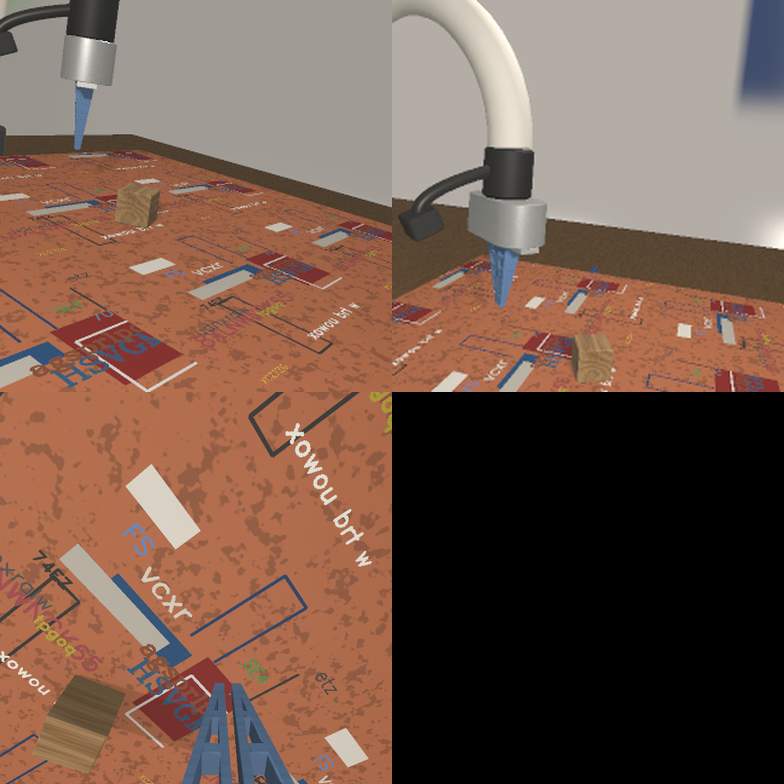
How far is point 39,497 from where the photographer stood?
15.6 cm

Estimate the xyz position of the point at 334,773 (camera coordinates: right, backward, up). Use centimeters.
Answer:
(11.9, -22.8, -16.0)

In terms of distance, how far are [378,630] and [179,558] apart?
13.8 centimetres

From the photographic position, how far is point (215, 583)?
16.8 cm

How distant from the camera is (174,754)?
0.751 ft

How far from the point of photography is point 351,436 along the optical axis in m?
0.133

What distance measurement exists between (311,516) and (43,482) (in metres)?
0.148

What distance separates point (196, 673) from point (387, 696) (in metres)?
0.143

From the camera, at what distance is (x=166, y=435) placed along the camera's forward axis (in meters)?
0.139

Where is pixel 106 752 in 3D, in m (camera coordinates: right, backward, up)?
(-0.074, -0.232, -0.138)

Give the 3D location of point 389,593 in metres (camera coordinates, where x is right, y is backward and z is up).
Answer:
(0.121, -0.163, -0.003)

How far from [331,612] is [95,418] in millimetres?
172

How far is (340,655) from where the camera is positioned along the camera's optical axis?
18.2 cm

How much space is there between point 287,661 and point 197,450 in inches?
5.73

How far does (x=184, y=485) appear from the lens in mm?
148

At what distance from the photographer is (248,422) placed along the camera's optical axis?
0.134 m

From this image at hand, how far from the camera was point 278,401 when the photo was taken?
0.130m
